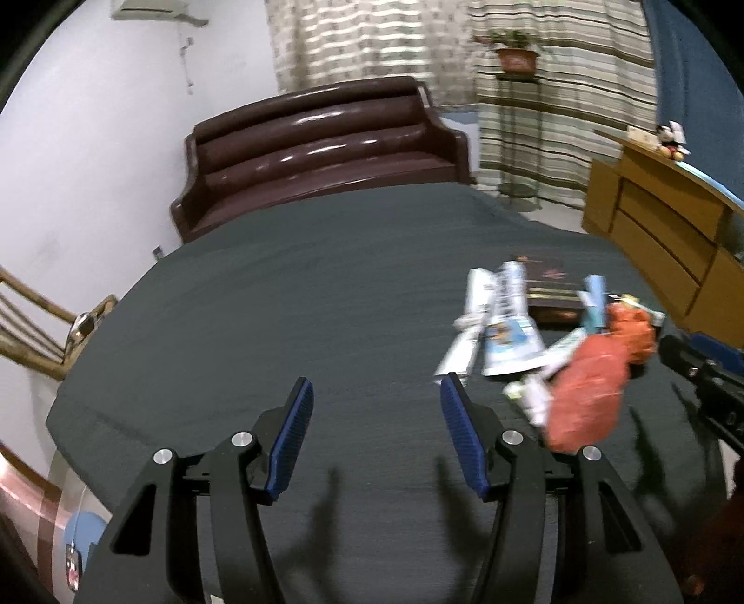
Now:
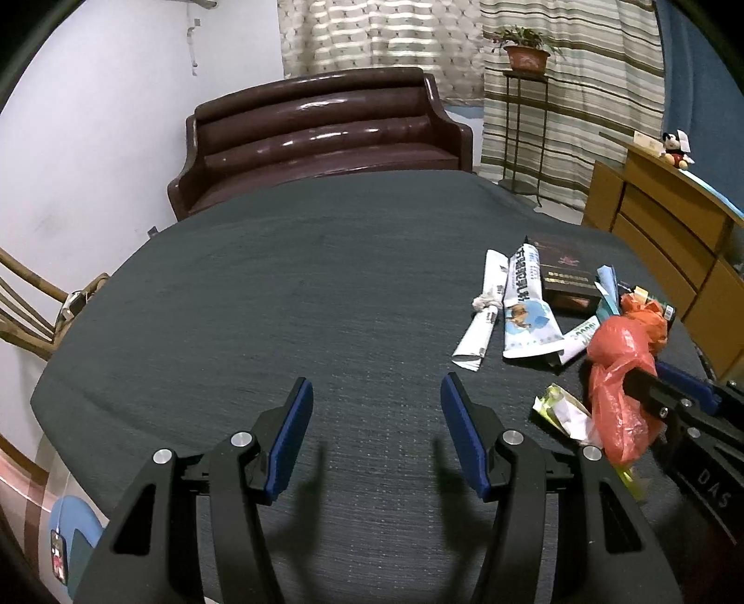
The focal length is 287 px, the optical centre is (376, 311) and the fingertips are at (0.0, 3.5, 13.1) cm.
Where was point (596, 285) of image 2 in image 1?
[582, 296]
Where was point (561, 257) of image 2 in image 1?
[546, 270]
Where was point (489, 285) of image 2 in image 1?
[473, 305]
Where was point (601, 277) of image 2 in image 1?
[589, 286]
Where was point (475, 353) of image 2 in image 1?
[461, 372]
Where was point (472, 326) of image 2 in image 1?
[456, 346]
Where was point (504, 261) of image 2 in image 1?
[489, 279]
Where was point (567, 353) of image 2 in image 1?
[549, 368]
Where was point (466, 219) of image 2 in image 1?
[457, 235]
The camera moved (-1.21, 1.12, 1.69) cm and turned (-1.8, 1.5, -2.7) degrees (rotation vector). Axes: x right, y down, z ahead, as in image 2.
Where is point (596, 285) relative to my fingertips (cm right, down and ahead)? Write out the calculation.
In image 1: (582, 296)
Lens distortion: too large to triangulate
Estimated depth: about 18.5 cm
Right of the camera: about 18.2 cm
Down from the camera: about -2.2 cm
Offset = (right, down, depth) - fingertips = (18.2, -2.2, 18.5) - (0.0, 3.5, 13.1) = (18.2, -5.7, 5.4) cm
Between the fingers? no
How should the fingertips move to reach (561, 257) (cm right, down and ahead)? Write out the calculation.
In image 1: (546, 270)
Lens distortion: too large to triangulate
Estimated depth: about 21.5 cm
Right of the camera: about 16.5 cm
Down from the camera: about -4.9 cm
Offset = (right, down, depth) - fingertips = (16.5, -4.9, 21.5) - (0.0, 3.5, 13.1) = (16.5, -8.4, 8.4) cm
Between the fingers? no
